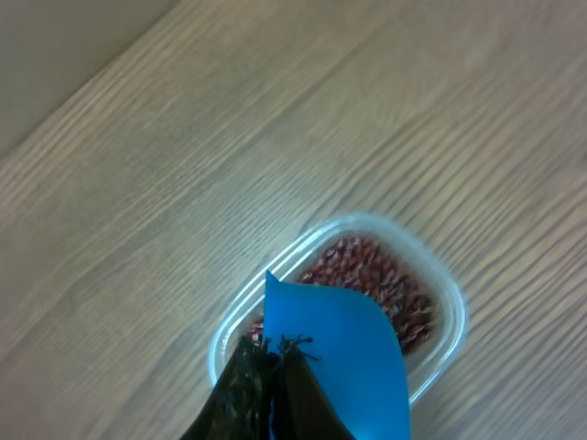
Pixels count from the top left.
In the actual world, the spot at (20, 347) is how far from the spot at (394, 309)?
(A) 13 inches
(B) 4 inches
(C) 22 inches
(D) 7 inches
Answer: (A) 13 inches
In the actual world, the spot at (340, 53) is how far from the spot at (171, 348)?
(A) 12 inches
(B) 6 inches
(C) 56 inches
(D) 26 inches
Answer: (A) 12 inches
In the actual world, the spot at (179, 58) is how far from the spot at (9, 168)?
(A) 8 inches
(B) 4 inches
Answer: (A) 8 inches
